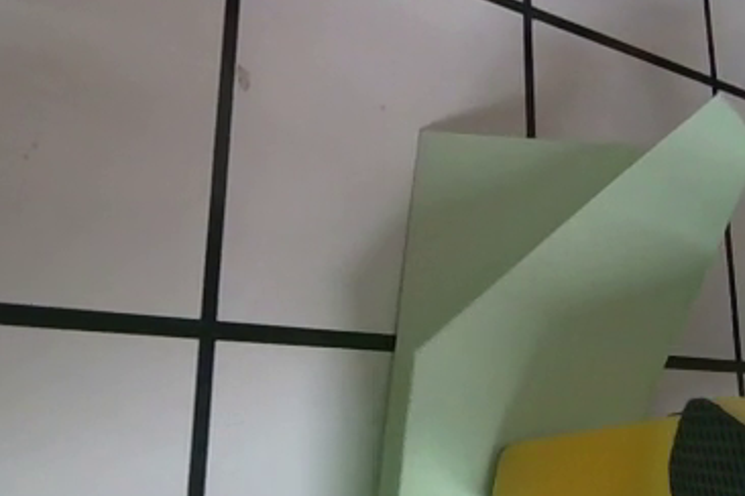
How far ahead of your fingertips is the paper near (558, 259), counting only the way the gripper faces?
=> Still 8.7 centimeters.
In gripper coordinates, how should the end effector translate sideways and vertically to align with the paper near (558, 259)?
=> Go 6.5 centimeters to the right and 3.6 centimeters down.
